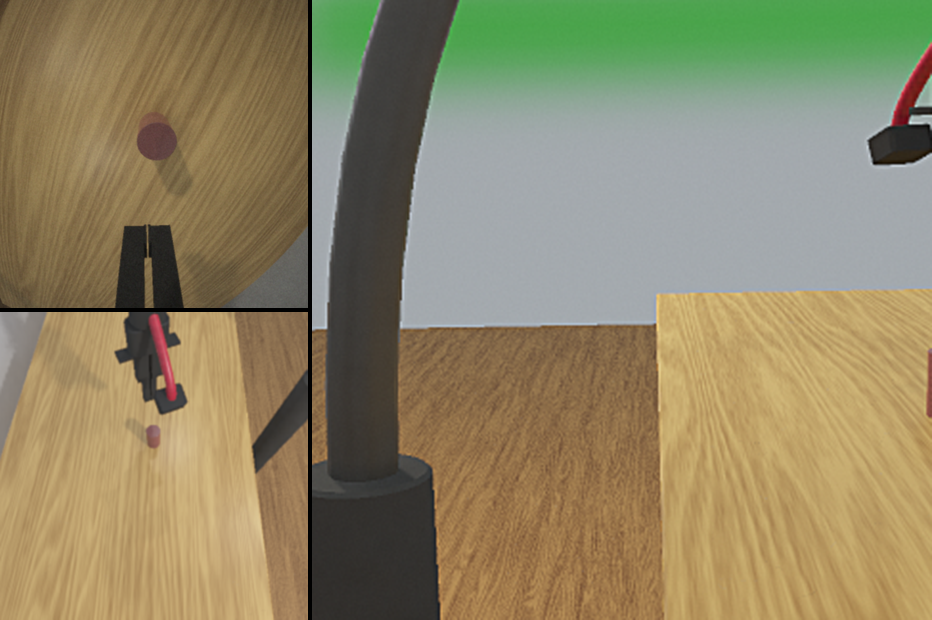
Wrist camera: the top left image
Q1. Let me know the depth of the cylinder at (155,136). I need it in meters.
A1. 0.156m

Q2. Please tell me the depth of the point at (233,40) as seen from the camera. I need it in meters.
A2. 0.176m

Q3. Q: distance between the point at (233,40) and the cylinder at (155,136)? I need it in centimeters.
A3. 13.9cm

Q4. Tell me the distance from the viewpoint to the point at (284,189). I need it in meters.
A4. 0.249m

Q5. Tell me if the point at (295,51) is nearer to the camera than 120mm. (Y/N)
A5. N

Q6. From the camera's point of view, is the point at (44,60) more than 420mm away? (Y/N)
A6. N

